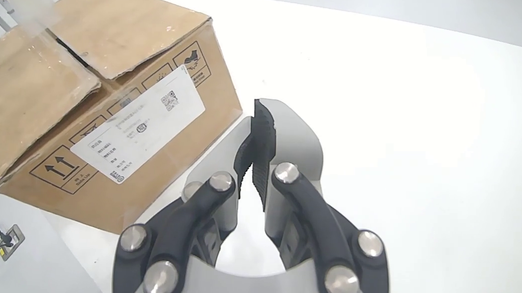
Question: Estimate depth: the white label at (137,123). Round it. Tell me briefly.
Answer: Close to 9 inches.

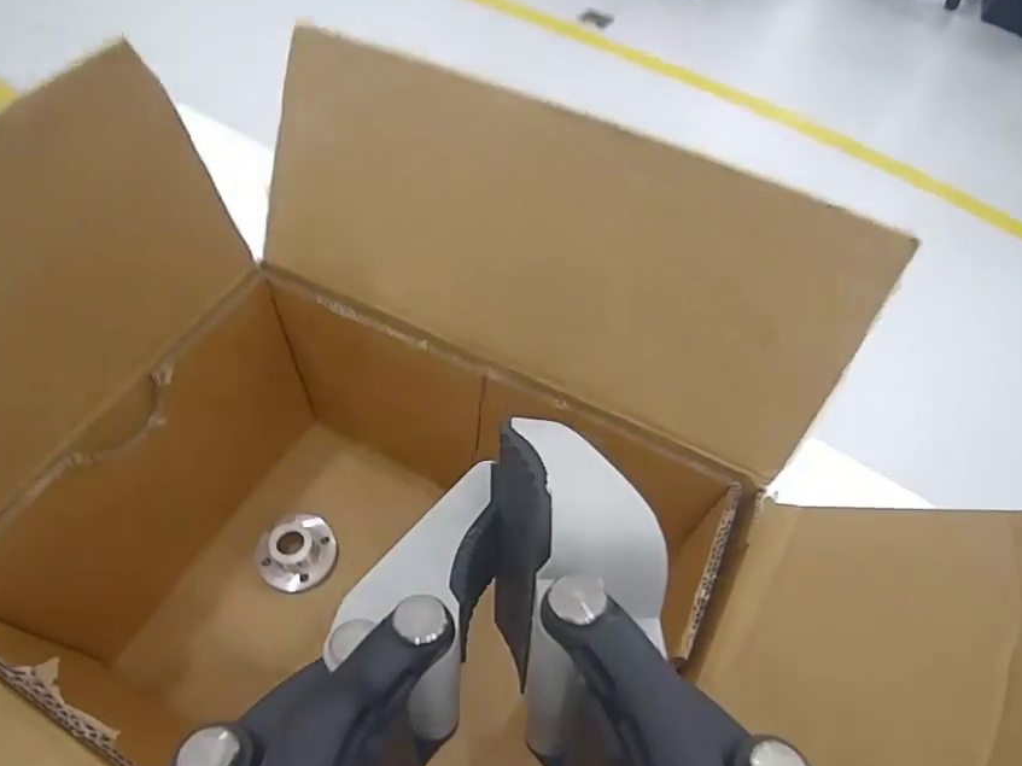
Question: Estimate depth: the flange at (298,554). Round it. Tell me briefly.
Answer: Close to 15 inches.

